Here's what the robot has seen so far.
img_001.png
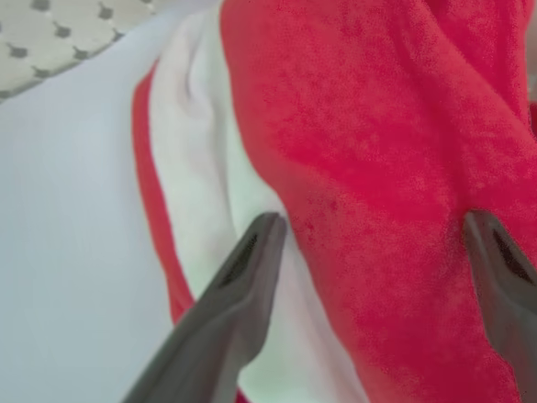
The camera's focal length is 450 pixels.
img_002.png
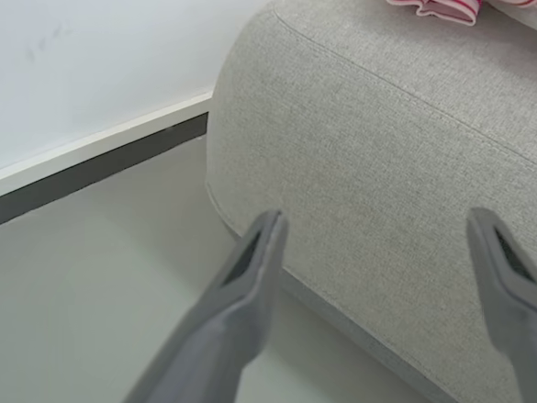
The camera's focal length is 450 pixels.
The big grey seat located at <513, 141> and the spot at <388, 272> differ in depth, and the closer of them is the big grey seat located at <513, 141>.
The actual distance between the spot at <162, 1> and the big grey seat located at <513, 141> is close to four hundred sixty-one millimetres.
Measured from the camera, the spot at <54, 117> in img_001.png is one hundred forty-nine millimetres away.
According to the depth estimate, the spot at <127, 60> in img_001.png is one hundred fifty-three millimetres from the camera.
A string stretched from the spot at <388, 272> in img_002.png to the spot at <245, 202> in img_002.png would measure one hundred fifty-seven millimetres.
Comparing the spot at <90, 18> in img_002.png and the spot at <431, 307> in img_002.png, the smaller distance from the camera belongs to the spot at <431, 307> in img_002.png.
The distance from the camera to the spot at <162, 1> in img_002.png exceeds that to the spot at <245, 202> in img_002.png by one hundred thirty-three millimetres.
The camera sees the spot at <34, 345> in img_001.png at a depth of one hundred fifty-two millimetres.
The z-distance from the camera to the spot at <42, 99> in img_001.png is one hundred forty-eight millimetres.
